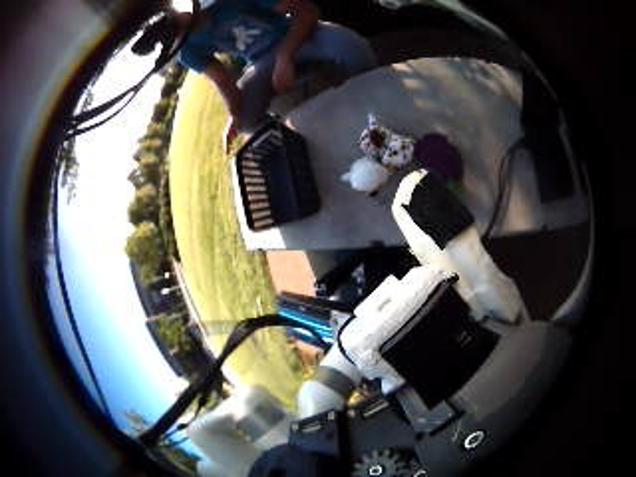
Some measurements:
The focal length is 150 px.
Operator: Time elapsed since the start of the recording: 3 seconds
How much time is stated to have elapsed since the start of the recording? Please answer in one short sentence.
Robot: The stated elapsed time is 3 seconds.
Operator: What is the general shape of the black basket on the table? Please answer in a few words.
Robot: Roughly rectangular.
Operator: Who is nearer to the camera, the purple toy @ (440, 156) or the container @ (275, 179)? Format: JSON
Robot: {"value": "purple toy"}
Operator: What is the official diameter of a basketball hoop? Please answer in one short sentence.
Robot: A regulation basketball hoop is 18 inches, or about 46 centimetres, in diameter.
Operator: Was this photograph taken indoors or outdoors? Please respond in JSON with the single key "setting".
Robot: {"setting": "outdoors"}
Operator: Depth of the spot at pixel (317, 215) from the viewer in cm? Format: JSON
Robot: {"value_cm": 55.7}
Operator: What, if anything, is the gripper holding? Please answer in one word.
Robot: Nothing
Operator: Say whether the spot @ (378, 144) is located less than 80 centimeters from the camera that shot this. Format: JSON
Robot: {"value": true}
